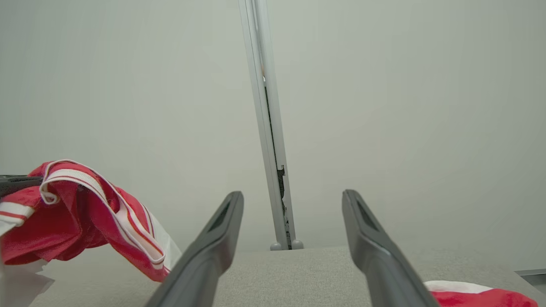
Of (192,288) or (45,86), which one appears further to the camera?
(45,86)

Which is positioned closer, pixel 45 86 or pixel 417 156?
pixel 417 156

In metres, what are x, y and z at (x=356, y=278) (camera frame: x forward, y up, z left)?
(0.381, -0.201, -0.134)

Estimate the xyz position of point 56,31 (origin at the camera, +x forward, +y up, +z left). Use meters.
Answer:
(0.772, 0.378, 0.671)

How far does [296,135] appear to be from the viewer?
74.2cm

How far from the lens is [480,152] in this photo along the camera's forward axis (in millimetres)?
655

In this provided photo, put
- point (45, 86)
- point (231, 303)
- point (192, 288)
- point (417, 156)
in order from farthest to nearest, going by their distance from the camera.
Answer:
point (45, 86) → point (417, 156) → point (231, 303) → point (192, 288)

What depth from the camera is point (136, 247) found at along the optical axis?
9.31 inches

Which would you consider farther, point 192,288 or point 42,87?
point 42,87

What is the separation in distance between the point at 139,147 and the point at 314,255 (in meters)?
0.636

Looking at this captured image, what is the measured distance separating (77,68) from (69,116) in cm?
15.7

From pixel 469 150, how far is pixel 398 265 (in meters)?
0.791

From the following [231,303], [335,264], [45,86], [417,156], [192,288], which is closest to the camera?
[192,288]

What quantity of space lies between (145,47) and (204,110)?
25.1 centimetres

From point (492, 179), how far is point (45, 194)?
0.945 metres

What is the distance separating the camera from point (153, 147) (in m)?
0.797

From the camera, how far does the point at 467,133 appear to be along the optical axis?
65.3cm

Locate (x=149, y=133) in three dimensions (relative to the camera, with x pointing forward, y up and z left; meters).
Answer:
(0.791, 0.063, 0.384)

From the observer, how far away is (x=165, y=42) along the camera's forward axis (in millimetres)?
738

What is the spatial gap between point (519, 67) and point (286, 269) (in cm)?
79.5

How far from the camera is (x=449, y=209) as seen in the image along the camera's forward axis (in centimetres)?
69.8

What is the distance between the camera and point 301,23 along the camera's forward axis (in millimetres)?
683

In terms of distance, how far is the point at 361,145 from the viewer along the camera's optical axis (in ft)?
2.337
